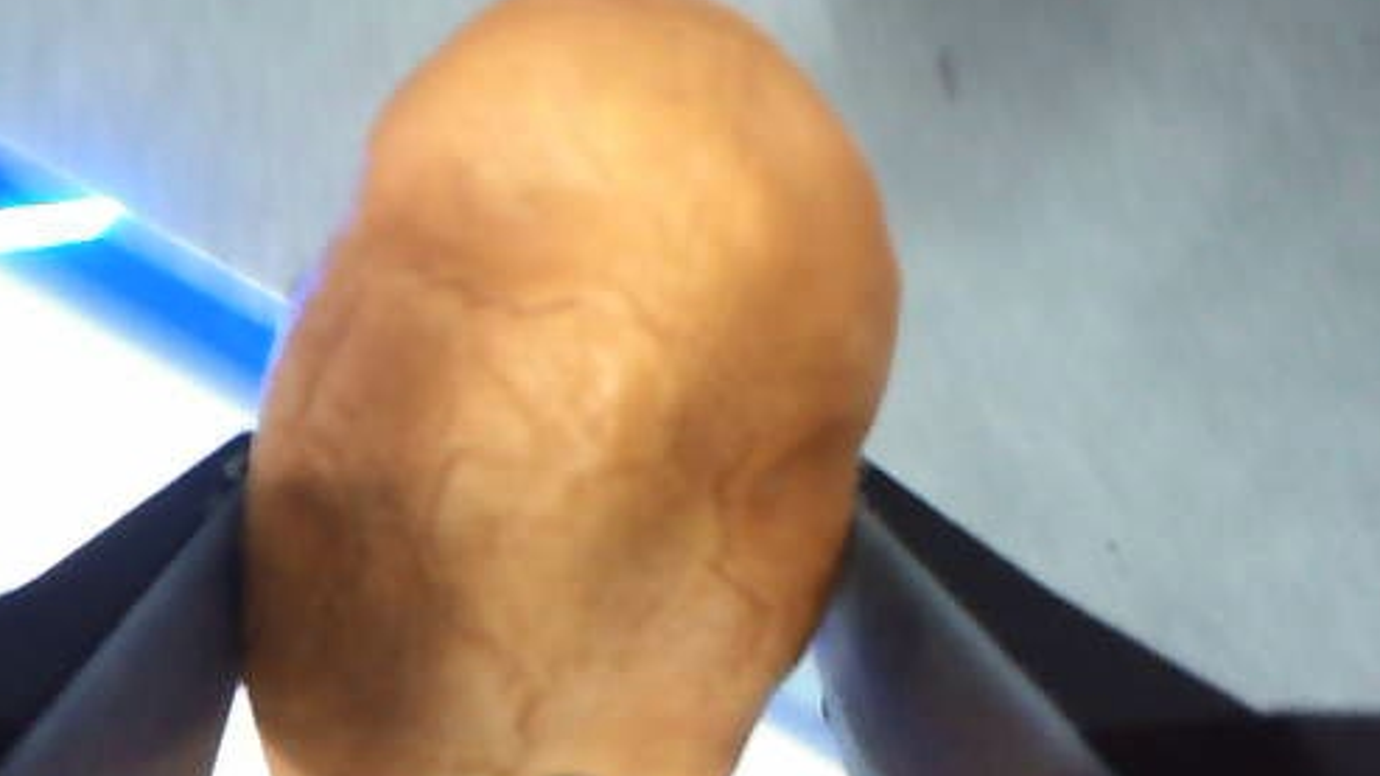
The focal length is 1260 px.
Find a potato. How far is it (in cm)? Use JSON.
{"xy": [569, 404], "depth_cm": 9.1}
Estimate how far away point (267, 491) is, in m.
0.106
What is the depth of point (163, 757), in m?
0.098
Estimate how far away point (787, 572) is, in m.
0.103
